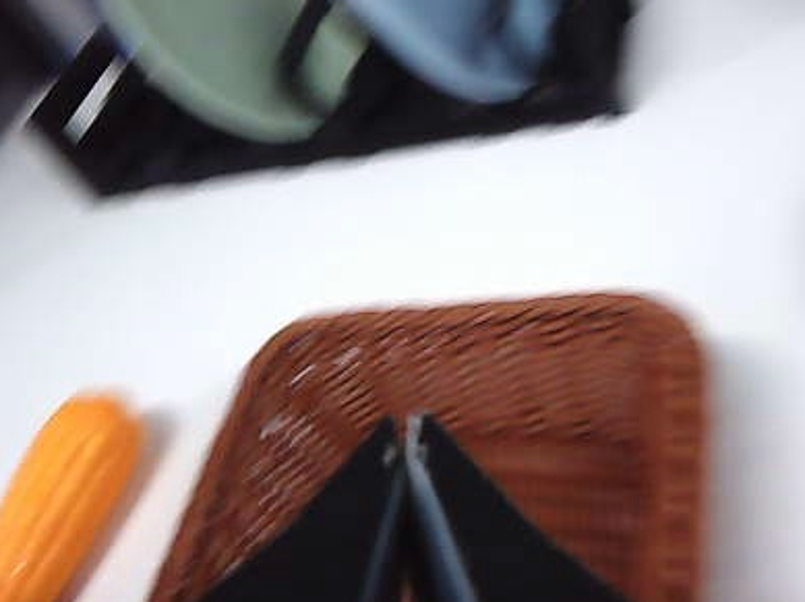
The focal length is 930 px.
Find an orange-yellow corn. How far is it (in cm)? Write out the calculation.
Position in the image: (50, 505)
Edge pixels: (7, 494), (97, 539)
Apparent size = √((97 − 7)² + (539 − 494)²) = 101 px
Real size ≈ 4.7 cm
Depth = focal length × real size / apparent size = 930 × 4.7 / 101 = 43.3 cm
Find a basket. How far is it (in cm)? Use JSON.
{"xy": [495, 431], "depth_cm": 40.2}
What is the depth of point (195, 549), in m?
0.36
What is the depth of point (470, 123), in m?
0.57
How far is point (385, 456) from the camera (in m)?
0.11
